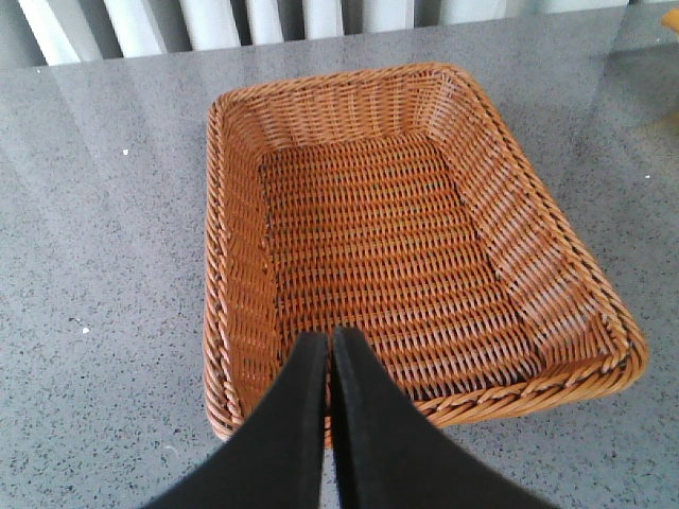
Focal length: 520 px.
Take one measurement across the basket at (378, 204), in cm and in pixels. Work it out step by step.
True size ≈ 24.1 cm
Edges: (206, 256), (575, 237)
Apparent size = √((575 − 206)² + (256 − 237)²) = 369 px
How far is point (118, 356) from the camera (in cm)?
36.7
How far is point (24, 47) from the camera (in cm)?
64.4
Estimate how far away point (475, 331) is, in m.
0.354
